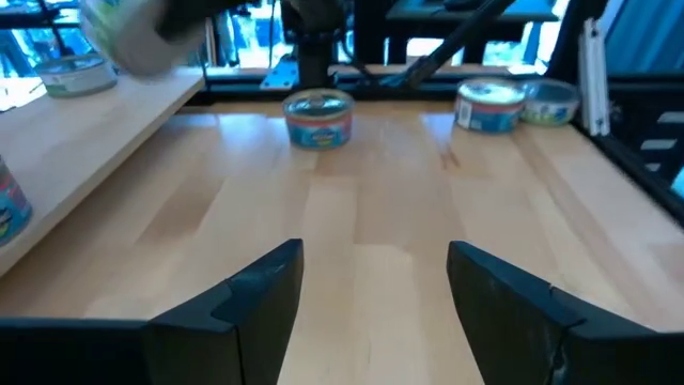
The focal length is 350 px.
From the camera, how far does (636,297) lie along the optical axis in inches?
9.34

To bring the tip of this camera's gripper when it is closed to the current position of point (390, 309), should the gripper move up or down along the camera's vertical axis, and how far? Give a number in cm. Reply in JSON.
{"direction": "down", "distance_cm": 5.8}

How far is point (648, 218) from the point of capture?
0.300 m

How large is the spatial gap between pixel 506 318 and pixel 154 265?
0.271m

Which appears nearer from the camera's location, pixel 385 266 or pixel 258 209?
pixel 385 266

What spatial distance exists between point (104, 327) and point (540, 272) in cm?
28.4

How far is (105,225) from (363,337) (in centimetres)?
25.5

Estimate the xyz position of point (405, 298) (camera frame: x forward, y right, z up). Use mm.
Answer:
(242, 43, -72)

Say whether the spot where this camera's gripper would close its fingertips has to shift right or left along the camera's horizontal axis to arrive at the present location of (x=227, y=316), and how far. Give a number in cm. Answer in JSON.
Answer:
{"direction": "left", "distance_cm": 3.1}

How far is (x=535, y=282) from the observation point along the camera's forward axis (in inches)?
2.97

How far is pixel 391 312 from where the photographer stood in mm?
234

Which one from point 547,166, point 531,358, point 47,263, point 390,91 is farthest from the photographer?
point 390,91

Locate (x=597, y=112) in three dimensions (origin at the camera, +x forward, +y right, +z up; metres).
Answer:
(0.425, 0.315, 0.104)

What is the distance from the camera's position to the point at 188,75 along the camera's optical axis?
1.652ft

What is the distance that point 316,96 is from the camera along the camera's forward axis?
1.402 feet

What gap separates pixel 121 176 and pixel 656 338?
435 millimetres

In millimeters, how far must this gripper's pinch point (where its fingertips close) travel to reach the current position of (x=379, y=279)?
154

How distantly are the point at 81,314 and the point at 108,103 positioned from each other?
0.295 metres

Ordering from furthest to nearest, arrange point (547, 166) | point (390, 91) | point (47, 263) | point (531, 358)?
point (390, 91)
point (547, 166)
point (47, 263)
point (531, 358)

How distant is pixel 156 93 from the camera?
1.467 ft

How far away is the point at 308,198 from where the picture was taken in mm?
335

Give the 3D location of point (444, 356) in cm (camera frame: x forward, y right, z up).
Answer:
(20.9, 6.0, -9.7)

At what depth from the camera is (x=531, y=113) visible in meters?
0.442

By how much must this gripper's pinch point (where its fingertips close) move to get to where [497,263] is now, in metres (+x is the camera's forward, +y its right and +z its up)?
(-0.023, 0.028, 0.002)

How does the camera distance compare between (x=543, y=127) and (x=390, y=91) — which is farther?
(x=390, y=91)

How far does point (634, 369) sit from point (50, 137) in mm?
471

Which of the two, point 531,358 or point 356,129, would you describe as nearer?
point 531,358
